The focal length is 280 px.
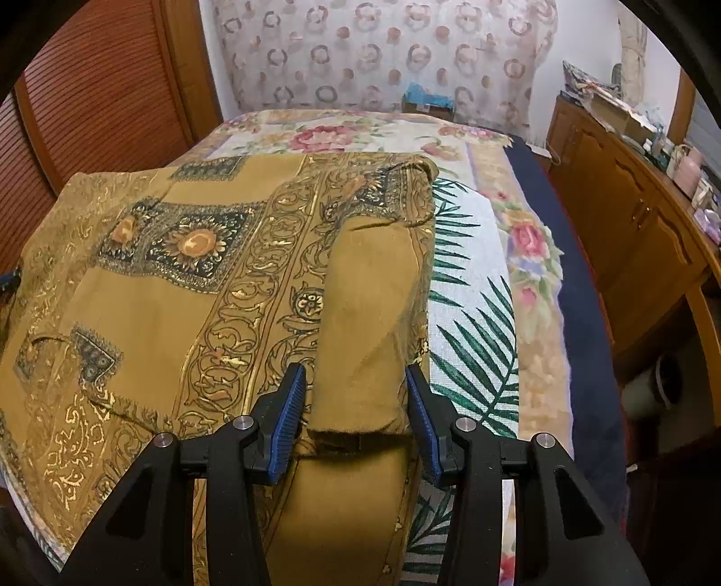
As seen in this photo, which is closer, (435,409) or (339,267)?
(435,409)

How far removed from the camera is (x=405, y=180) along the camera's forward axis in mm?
176

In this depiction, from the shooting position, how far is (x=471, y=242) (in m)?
0.187

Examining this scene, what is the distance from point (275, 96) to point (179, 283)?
2129mm

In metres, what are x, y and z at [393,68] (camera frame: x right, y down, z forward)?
(0.269, -1.496, 1.329)

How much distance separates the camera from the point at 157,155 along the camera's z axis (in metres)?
0.868

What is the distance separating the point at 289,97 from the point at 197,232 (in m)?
2.036

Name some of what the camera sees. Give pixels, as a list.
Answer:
- wooden dresser (631, 216)

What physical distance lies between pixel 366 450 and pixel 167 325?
0.141m

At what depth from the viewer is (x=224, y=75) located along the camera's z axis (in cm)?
146.5

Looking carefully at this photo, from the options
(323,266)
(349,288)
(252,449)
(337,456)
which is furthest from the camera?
(323,266)

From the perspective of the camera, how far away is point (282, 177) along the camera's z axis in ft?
0.737

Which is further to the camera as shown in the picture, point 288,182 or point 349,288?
point 288,182

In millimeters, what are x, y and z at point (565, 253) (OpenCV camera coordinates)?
(538, -114, 543)

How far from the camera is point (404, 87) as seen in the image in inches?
56.09

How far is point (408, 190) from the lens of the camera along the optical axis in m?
0.169

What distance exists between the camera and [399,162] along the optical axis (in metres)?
0.193

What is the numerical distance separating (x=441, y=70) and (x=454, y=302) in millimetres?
1893
